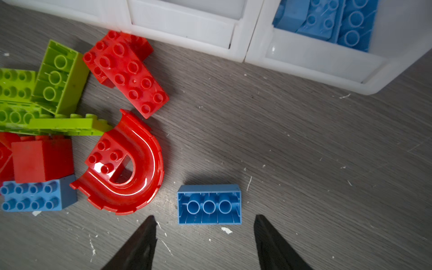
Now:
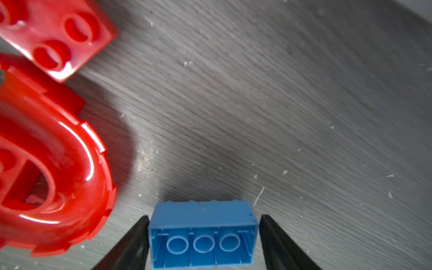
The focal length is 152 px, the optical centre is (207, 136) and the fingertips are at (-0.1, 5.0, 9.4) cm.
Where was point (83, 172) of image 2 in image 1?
[148, 163]
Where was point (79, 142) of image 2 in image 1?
[148, 147]
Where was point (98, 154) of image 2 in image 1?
[157, 152]
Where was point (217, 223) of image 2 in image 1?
[216, 190]
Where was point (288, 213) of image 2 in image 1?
[273, 198]
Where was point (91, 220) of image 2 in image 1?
[150, 191]
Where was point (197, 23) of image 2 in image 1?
[204, 89]
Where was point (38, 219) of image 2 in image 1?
[122, 191]
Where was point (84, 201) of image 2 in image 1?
[147, 179]
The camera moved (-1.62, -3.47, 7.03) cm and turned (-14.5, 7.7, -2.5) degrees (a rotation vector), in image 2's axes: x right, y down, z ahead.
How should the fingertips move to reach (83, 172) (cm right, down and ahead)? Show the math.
Match in image 1: (148, 163)
Lens distortion: small
With the camera's turn undone = (148, 163) rotated by (14.5, -7.7, 2.5) degrees = (123, 121)
Parallax in y = 121 - 172 = -51 px
Pixels from centre = 121 - 136 = -15 px
Depth = (focal length · move down - pixels from centre · move ahead) / parallax = (152 · (-3.47) - (-15) · 7.03) / (-51) = (-527.44 - (-105.45)) / (-51) = -421.99 / (-51) = 8.3 cm
Right of the camera = (x - centre x) · depth / focal length = (83 - 207) · 8.3 / 152 = -6.8 cm
Down from the camera = (y - centre y) · depth / focal length = (172 - 136) · 8.3 / 152 = 2.0 cm
Offset = (right, down, depth) - fingertips = (-6.8, 2.0, 8.3) - (-0.1, 5.0, 9.4) = (-6.7, -3.0, -1.1) cm
If I closed now, would that point be between the fingertips? no
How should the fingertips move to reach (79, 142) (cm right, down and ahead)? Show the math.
Match in image 1: (148, 147)
Lens distortion: small
With the camera's turn undone = (148, 147) rotated by (14.5, -7.7, 2.5) degrees = (122, 104)
Parallax in x = 122 - 79 = 43 px
Pixels from centre = 122 - 207 = -85 px
Depth = (focal length · move right - pixels from centre · move ahead) / parallax = (152 · (-1.62) - (-85) · 7.03) / 43 = (-246.24 - (-597.55)) / 43 = 351.31 / 43 = 8.2 cm
Right of the camera = (x - centre x) · depth / focal length = (79 - 207) · 8.2 / 152 = -6.9 cm
Down from the camera = (y - centre y) · depth / focal length = (142 - 136) · 8.2 / 152 = 0.3 cm
Offset = (right, down, depth) - fingertips = (-6.9, 0.3, 8.2) - (-0.1, 5.0, 9.4) = (-6.8, -4.7, -1.2) cm
If I closed now, would that point be between the fingertips? no
